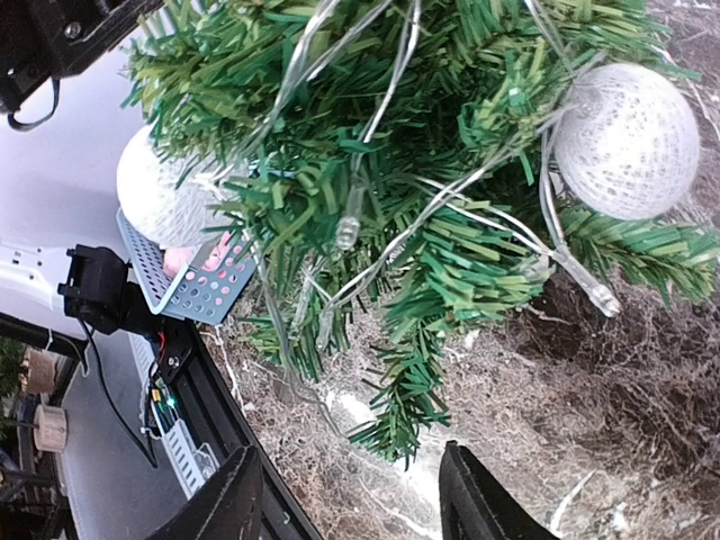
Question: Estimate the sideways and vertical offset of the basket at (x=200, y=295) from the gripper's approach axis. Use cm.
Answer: left: 14.8 centimetres / down: 9.0 centimetres

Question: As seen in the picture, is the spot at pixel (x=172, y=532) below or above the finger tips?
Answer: below

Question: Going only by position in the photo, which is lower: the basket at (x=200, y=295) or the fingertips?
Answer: the fingertips

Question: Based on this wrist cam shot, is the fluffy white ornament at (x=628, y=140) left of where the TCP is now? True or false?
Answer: false

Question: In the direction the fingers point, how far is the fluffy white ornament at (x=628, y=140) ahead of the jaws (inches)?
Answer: 1.0 inches

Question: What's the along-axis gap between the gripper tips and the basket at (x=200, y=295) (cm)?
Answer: 25.3 centimetres

